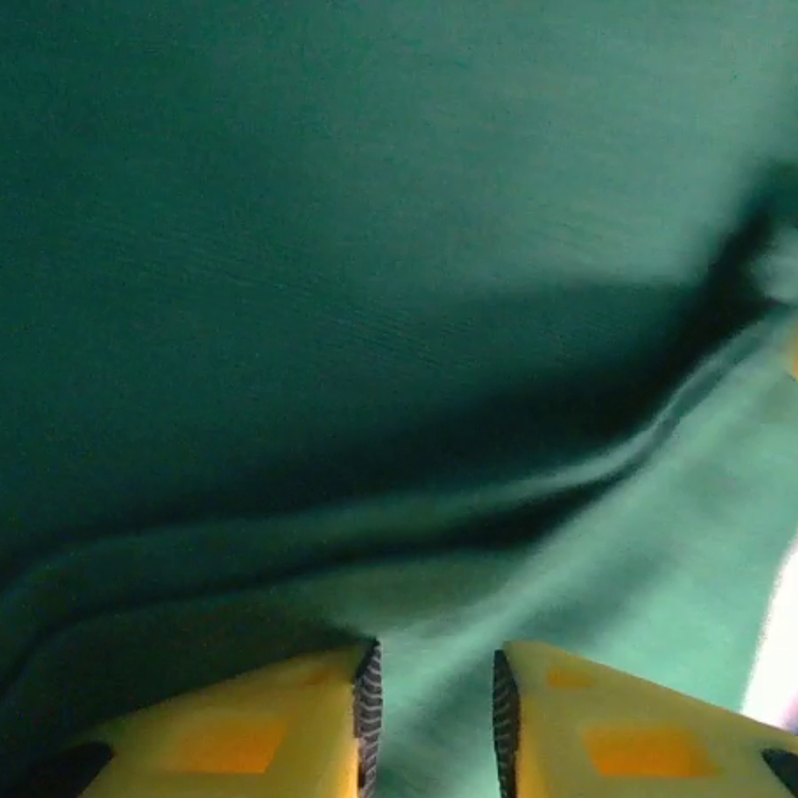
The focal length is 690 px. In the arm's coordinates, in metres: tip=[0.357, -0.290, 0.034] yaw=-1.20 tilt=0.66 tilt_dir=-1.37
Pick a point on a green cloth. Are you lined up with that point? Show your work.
Green cloth: pixel (304, 265)
Where the gripper would land if it went straight down: (420, 659)
Error right in the picture ~ -0.007 m
Error up in the picture ~ 0.055 m
Picture right, in the arm's axes = (cos(yaw), sin(yaw)) = (cos(-1.20), sin(-1.20)) = (0.362, -0.932)
Picture up, in the arm's axes = (-sin(yaw), cos(yaw)) = (0.932, 0.362)
Move = error right * picture right + error up * picture up = -0.007 * (0.362, -0.932) + 0.055 * (0.932, 0.362) = (0.049, 0.026) m
Goal = tip + move = (0.357, -0.290) + (0.049, 0.026) = (0.406, -0.264) m
Length of the move = sqrt(0.049**2 + 0.026**2) = 0.055 m
Lined up (within 0.02 m)? 0.055 >= 0.02, so no
